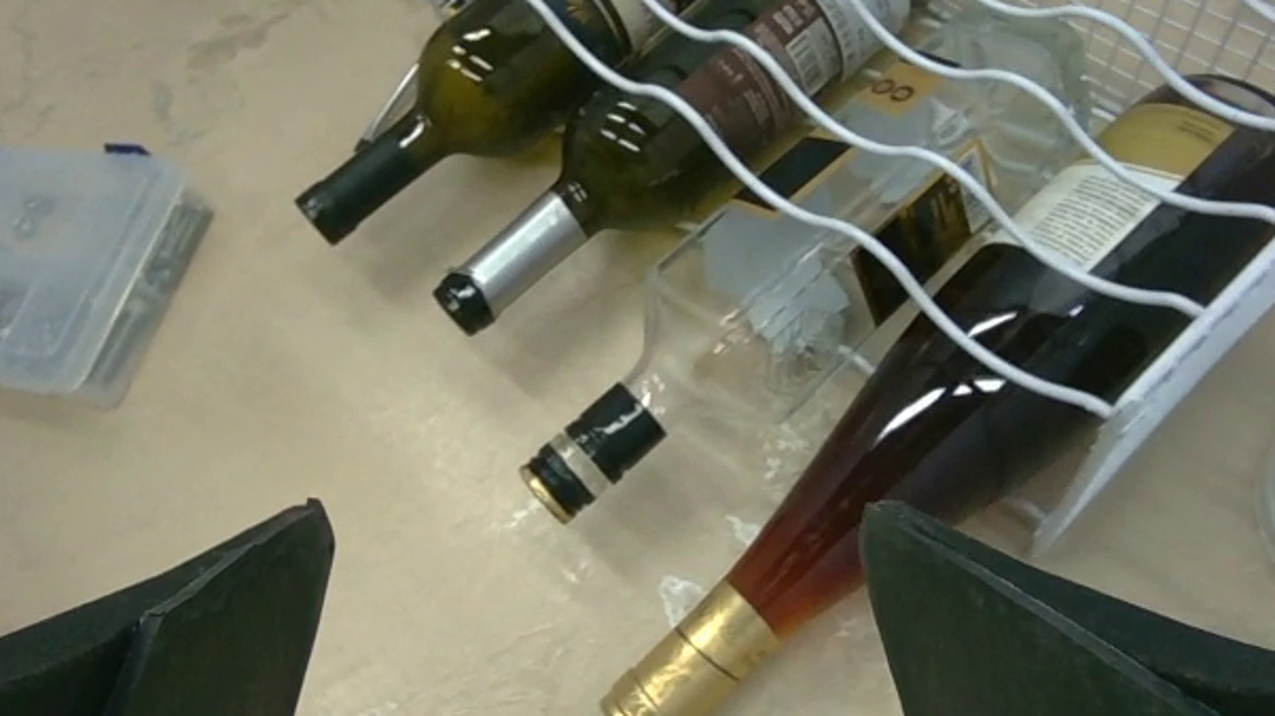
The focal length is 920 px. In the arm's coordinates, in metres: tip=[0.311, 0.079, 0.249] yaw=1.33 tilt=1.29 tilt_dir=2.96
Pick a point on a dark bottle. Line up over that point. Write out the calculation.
Dark bottle: at (503, 79)
Going straight down, the gripper lands at: (724, 698)
Offset right in the image ~ -0.082 m
Offset up in the image ~ 0.273 m
Image right, in the arm's axes = (cos(yaw), sin(yaw)) = (cos(1.33), sin(1.33)) = (0.238, 0.971)
Image up, in the arm's axes = (-sin(yaw), cos(yaw)) = (-0.971, 0.238)
Move = offset right * image right + offset up * image up = -0.082 * (0.238, 0.971) + 0.273 * (-0.971, 0.238) = (-0.285, -0.015) m
Goal = tip + move = (0.311, 0.079) + (-0.285, -0.015) = (0.026, 0.064) m
Length of the move = sqrt((-0.285)**2 + (-0.015)**2) = 0.285 m
Lined up before the move (within 0.02 m)? 0.285 >= 0.02, so no
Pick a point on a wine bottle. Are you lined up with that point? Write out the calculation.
Wine bottle: at (945, 435)
Going straight down, the gripper lands at: (724, 698)
Offset right in the image ~ 0.085 m
Offset up in the image ~ 0.077 m
Image right, in the arm's axes = (cos(yaw), sin(yaw)) = (cos(1.33), sin(1.33)) = (0.238, 0.971)
Image up, in the arm's axes = (-sin(yaw), cos(yaw)) = (-0.971, 0.238)
Move = offset right * image right + offset up * image up = 0.085 * (0.238, 0.971) + 0.077 * (-0.971, 0.238) = (-0.055, 0.101) m
Goal = tip + move = (0.311, 0.079) + (-0.055, 0.101) = (0.256, 0.180) m
Length of the move = sqrt((-0.055)**2 + 0.101**2) = 0.115 m
Lined up (within 0.02 m)? 0.115 >= 0.02, so no
